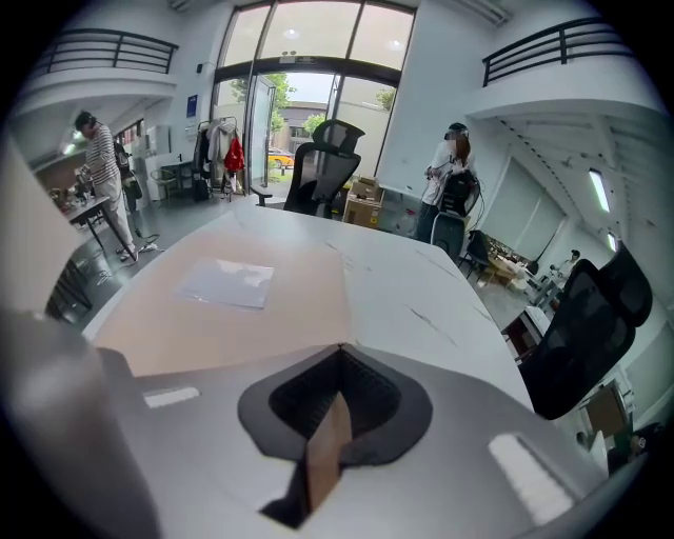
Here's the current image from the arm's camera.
Q: Say the depth of the spot at pixel (363, 300). Report lengths in meters.
A: 0.232 meters
Q: Can you see whether the spot at pixel (341, 265) or the spot at pixel (213, 319) is farther from the camera?
A: the spot at pixel (341, 265)
Q: What depth does the camera see the spot at pixel (460, 362) at in meters?
A: 0.167 meters
Q: Depth to the spot at pixel (411, 266), please. Report lengths in meters.
A: 0.343 meters
Q: Which is the far one, the spot at pixel (221, 208) or the spot at pixel (218, 308)?
A: the spot at pixel (221, 208)
Q: how far is it the spot at pixel (218, 308) to the spot at pixel (411, 266)
Report lengths in meters.
A: 0.363 meters
Q: Next, the distance between the spot at pixel (363, 300) and the spot at pixel (221, 208). Report lengths in meters.
A: 2.937 meters
